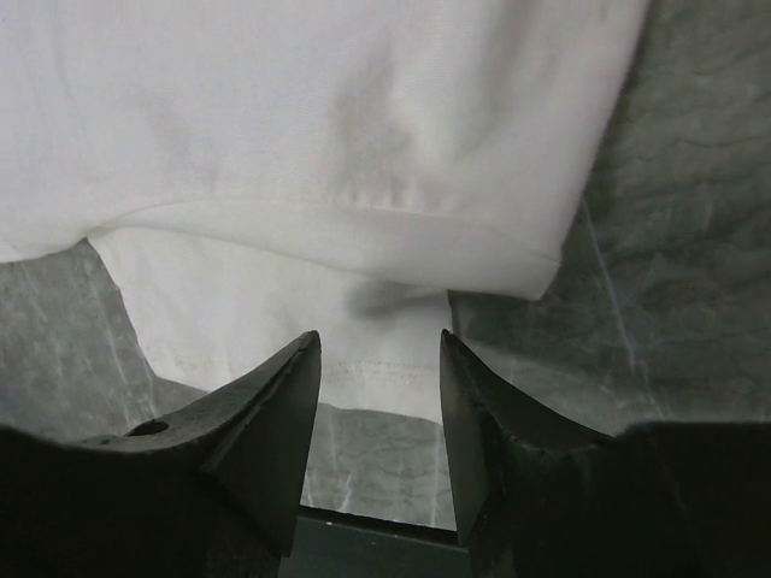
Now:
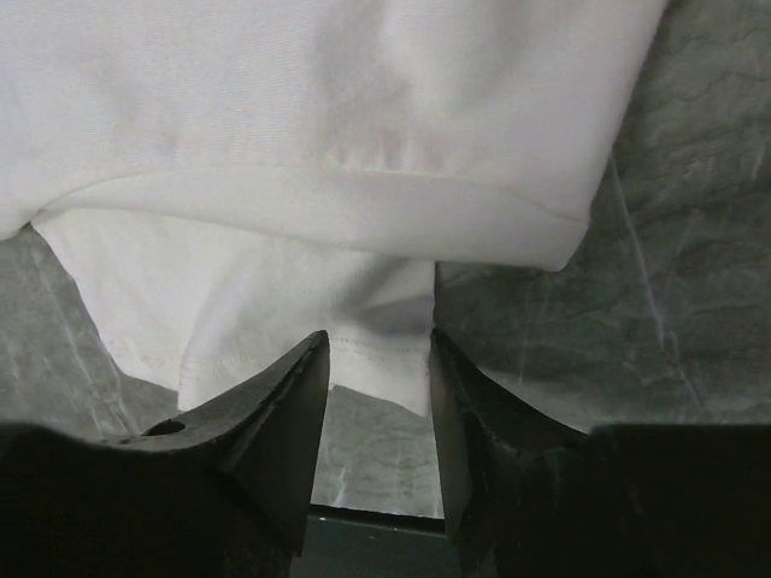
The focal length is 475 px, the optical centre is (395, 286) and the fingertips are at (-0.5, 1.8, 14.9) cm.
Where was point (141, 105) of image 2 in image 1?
[190, 144]
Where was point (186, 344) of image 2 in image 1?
[217, 352]
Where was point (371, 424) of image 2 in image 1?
[376, 434]
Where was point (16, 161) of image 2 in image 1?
[81, 186]
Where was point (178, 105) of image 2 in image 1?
[220, 146]
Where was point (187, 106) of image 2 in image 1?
[227, 147]
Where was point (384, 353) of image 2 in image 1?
[391, 368]
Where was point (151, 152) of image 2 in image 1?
[195, 184]
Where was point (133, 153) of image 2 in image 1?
[180, 184]
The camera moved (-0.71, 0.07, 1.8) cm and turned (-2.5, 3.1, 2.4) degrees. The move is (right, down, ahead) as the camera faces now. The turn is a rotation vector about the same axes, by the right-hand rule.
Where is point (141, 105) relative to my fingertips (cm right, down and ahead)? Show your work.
Same point in image 1: (190, 144)
Lens distortion: small
With the camera's turn undone = (190, 144) rotated by (2.5, -3.1, -2.4) degrees = (149, 127)
Shift in y = 127 − 105 = 22 px
Pixels from centre = 127 − 286 = -159 px
Depth = (focal length × move down − pixels from centre × move ahead) ÷ shift = (475 × 0.07 − (-159) × 1.8) ÷ 22 = (33.25 − (-286.2)) ÷ 22 = 319.45 ÷ 22 = 14.5 cm
Right of the camera ≈ -7.9 cm
Down from the camera ≈ -5.6 cm
Offset = (right, down, depth) − fingertips = (-7.9, -5.6, 14.5) − (-0.5, 1.8, 14.9) = (-7.4, -7.4, -0.4) cm
Between the fingers? no
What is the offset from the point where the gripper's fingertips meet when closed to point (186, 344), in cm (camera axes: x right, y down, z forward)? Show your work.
Same point in image 1: (217, 352)
Lens distortion: small
With the camera's turn undone = (217, 352) rotated by (2.5, -3.1, -2.4) degrees = (191, 340)
Shift in x = 191 − 186 = 5 px, too small to triangulate
Depth by eye ≈ 19.7 cm
Right of the camera ≈ -8.8 cm
Down from the camera ≈ 2.5 cm
Offset = (right, down, depth) − fingertips = (-8.8, 2.5, 19.7) − (-0.5, 1.8, 14.9) = (-8.3, 0.7, 4.8) cm
Between the fingers? no
